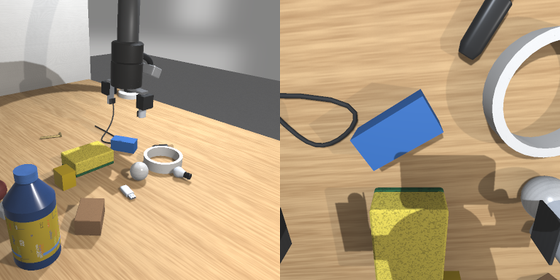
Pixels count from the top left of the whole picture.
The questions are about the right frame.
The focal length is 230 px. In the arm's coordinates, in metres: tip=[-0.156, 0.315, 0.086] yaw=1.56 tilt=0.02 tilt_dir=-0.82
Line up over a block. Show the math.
Block: pixel (397, 131)
Spot straight below the gripper: (409, 142)
Gap right in the picture ≈ -0.008 m
Gap up in the picture ≈ 0.010 m
Picture right, in the arm's axes = (cos(yaw), sin(yaw)) = (cos(1.56), sin(1.56)) = (0.011, 1.000)
Picture up, in the arm's axes = (-sin(yaw), cos(yaw)) = (-1.000, 0.011)
Move = gap right × picture right + gap up × picture up = -0.008 × (0.011, 1.000) + 0.010 × (-1.000, 0.011) = (-0.010, -0.008) m
New position = tip + move = (-0.156, 0.315) + (-0.010, -0.008) = (-0.166, 0.307) m
Length of the move = √((-0.010)² + (-0.008)²) = 0.013 m
Lined up before the move (within 0.02 m)? 0.013 < 0.02, so yes
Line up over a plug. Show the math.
Plug: pixel (483, 27)
Spot straight below the gripper: (409, 142)
Gap right in the picture ≈ 0.051 m
Gap up in the picture ≈ 0.075 m
Picture right, in the arm's axes = (cos(yaw), sin(yaw)) = (cos(1.56), sin(1.56)) = (0.011, 1.000)
Picture up, in the arm's axes = (-sin(yaw), cos(yaw)) = (-1.000, 0.011)
Move = gap right × picture right + gap up × picture up = 0.051 × (0.011, 1.000) + 0.075 × (-1.000, 0.011) = (-0.074, 0.052) m
New position = tip + move = (-0.156, 0.315) + (-0.074, 0.052) = (-0.230, 0.367) m
Length of the move = √((-0.074)² + 0.052²) = 0.090 m
Lined up before the move (within 0.02 m)? 0.090 ≥ 0.02, so no
